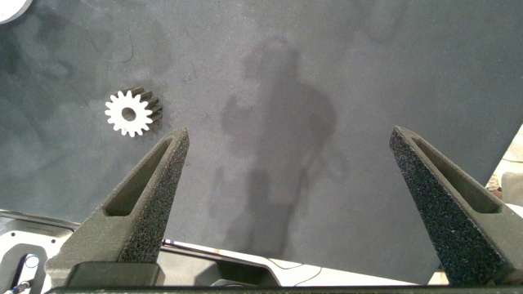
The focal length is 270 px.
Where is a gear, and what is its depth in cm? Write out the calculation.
Position in the image: (135, 109)
Endpoints: (108, 122), (158, 102)
Span in the image = √((158 − 108)² + (122 − 102)²) = 54 px
Actual span ≈ 5.5 cm
Distance = focal length × actual span / span in the image = 270 × 5.5 / 54 = 27.5 cm
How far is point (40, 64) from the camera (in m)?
0.291
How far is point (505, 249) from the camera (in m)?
0.066
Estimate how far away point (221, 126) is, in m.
0.313
